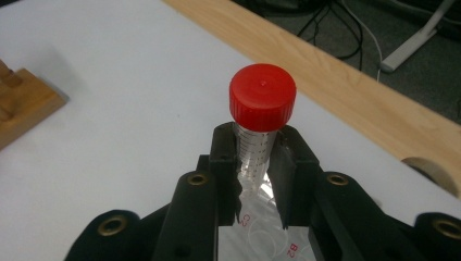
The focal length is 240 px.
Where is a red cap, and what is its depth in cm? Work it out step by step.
Pixel: (263, 87)
Edges: (262, 64), (262, 131)
Size in the image = 131 - 64 = 67 px
True size ≈ 2.1 cm
Depth = focal length · true size / size in the image = 240 · 2.1 / 67 = 7.5 cm
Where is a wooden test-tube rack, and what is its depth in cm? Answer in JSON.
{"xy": [30, 100], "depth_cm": 23.0}
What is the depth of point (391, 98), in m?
0.264
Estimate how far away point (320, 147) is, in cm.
21.1
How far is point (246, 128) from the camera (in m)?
0.071
